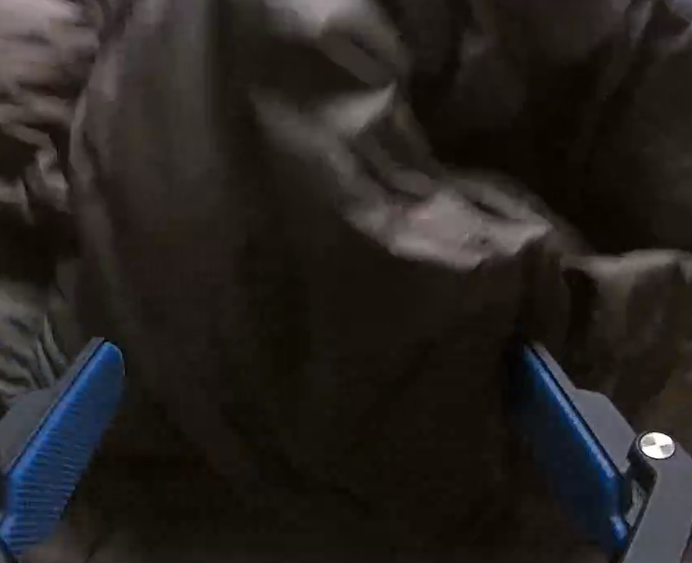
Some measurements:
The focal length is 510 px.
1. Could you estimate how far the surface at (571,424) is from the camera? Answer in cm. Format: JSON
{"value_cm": 8.5}
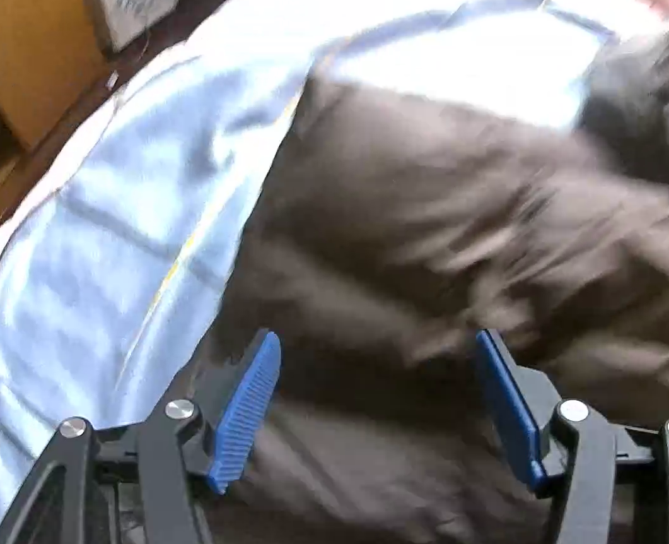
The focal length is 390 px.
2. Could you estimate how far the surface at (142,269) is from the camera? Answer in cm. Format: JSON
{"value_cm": 19.4}
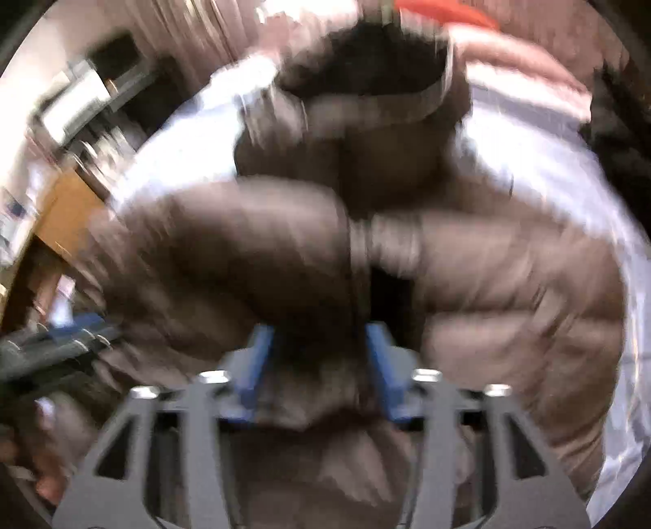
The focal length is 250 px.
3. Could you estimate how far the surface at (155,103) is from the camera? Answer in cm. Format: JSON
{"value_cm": 90.3}
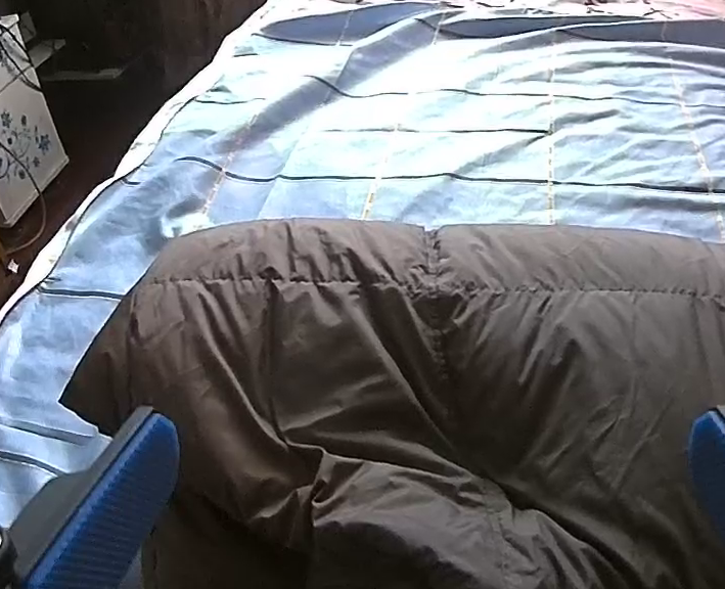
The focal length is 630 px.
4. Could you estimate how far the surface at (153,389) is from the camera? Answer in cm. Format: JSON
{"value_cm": 26.9}
